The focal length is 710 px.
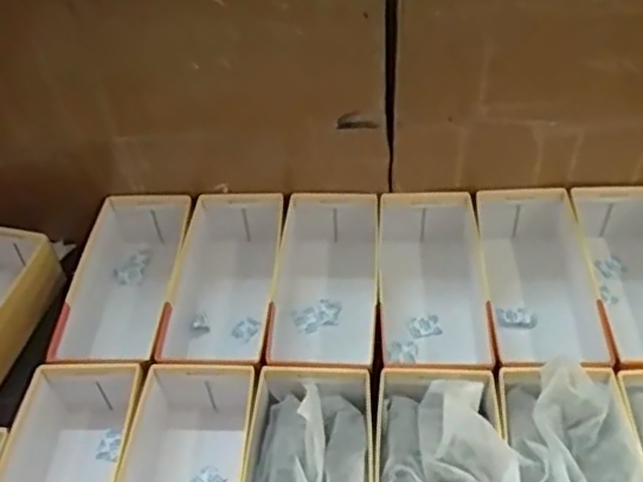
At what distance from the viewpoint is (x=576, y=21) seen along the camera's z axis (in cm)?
78.2

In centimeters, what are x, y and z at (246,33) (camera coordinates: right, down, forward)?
(-8.6, -23.8, 81.1)

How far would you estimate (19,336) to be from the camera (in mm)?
1015

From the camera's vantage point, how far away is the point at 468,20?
0.787 m

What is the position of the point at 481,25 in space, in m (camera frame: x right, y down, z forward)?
(0.178, -0.240, 0.793)

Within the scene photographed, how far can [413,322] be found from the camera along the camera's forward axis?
3.070 ft

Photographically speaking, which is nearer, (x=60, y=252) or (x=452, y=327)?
(x=452, y=327)

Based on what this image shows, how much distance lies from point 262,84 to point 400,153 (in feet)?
0.658

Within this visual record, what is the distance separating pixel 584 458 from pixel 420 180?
413mm

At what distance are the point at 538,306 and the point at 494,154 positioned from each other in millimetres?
209

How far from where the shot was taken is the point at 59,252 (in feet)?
3.632

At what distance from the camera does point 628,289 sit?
961mm

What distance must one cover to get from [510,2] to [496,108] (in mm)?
144

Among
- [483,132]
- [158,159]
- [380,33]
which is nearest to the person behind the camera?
[380,33]

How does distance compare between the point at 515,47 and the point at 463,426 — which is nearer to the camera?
the point at 463,426

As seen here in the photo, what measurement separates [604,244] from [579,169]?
0.122 metres

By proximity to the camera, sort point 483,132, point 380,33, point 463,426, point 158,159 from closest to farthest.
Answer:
point 463,426, point 380,33, point 483,132, point 158,159

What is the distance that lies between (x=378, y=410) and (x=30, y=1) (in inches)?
23.76

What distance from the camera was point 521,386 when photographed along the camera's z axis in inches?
30.74

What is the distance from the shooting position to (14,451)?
768 mm

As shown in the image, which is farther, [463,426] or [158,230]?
[158,230]

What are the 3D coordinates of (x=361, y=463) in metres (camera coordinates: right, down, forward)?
(0.041, 0.224, 0.712)

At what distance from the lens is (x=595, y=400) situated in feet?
2.415
